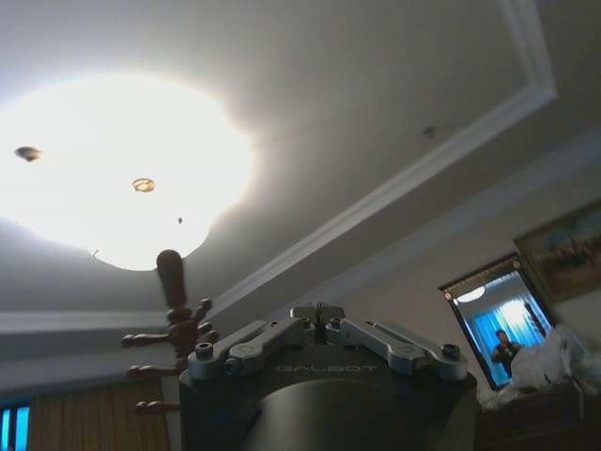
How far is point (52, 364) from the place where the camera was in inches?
152.20

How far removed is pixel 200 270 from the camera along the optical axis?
3334 mm

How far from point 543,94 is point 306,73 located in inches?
66.43

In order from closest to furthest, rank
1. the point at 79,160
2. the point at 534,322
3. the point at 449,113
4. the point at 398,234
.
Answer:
1. the point at 79,160
2. the point at 449,113
3. the point at 534,322
4. the point at 398,234

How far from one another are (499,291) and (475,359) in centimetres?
64.1

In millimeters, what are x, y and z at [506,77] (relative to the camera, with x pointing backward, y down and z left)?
(-2264, -934, -1306)

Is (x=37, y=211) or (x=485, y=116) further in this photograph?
(x=485, y=116)

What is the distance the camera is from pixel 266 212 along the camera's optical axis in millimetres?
2814

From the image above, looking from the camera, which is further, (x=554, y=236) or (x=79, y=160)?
(x=554, y=236)

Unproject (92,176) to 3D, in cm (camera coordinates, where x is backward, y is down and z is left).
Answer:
(-194.1, -27.3, 108.7)

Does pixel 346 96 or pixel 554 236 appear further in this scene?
pixel 554 236

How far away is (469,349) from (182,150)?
294.8 cm

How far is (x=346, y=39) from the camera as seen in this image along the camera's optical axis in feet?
5.55

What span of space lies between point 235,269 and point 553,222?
2847 millimetres

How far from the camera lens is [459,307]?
11.232 feet

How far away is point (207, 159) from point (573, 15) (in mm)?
2011

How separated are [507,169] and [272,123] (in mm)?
2256

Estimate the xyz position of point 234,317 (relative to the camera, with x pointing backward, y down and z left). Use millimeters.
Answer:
(-4483, 1095, 761)

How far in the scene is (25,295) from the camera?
2.80 meters

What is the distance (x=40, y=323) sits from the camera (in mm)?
3093

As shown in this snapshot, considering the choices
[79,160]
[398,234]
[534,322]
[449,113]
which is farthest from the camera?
[398,234]

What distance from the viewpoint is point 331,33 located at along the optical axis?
164.1 cm

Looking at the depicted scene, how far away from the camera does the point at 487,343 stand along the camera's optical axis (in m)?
3.23
